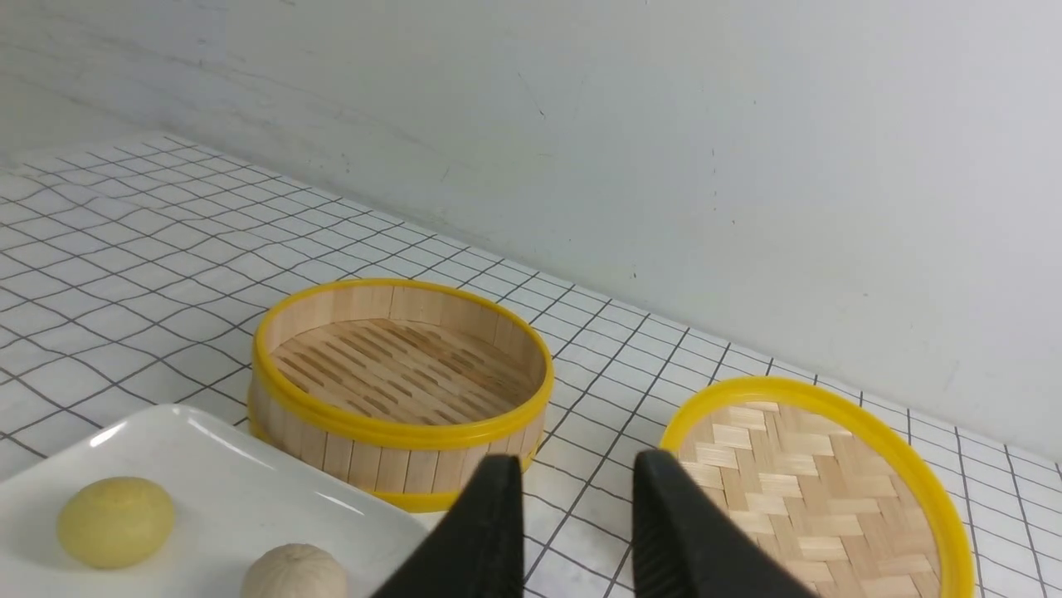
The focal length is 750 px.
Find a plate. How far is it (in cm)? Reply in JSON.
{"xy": [255, 501], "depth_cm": 47.3}
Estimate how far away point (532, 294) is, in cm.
85.6
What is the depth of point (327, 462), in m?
0.49
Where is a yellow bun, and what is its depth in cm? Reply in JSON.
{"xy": [116, 517], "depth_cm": 40.0}
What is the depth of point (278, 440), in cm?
50.7
